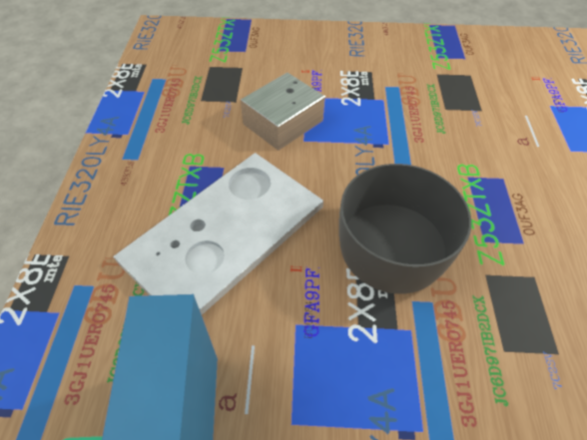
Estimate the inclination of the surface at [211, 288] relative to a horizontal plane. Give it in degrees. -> roughly 0°
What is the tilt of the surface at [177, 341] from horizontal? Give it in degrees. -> roughly 0°
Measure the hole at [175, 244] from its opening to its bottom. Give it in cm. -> roughly 0.9 centimeters
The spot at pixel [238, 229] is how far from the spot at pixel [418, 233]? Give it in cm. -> roughly 17.7 centimeters
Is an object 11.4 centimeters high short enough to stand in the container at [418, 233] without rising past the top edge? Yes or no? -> no
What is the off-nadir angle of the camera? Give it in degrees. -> roughly 36°
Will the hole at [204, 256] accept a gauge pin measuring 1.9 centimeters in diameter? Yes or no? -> yes
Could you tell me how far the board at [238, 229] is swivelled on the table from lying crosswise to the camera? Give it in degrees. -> roughly 47°
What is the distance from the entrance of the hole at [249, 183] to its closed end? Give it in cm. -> roughly 0.9 centimeters
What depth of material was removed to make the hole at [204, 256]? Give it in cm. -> roughly 0.6 centimeters
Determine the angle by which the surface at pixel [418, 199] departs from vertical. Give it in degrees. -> roughly 7°
